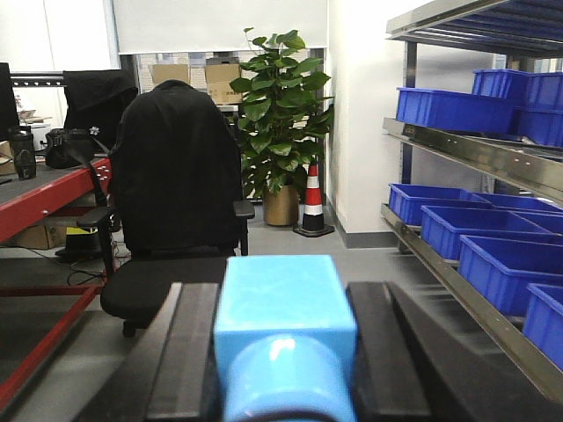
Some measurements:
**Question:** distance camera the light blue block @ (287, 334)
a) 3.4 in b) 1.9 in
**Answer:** a) 3.4 in

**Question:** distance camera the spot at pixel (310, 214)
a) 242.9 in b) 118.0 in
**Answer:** b) 118.0 in

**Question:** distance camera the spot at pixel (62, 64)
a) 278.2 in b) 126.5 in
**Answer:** b) 126.5 in

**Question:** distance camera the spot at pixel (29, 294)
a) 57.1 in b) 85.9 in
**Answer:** b) 85.9 in

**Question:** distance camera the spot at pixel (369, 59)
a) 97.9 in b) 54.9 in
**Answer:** a) 97.9 in

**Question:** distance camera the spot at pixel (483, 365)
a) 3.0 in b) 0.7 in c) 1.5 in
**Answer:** a) 3.0 in

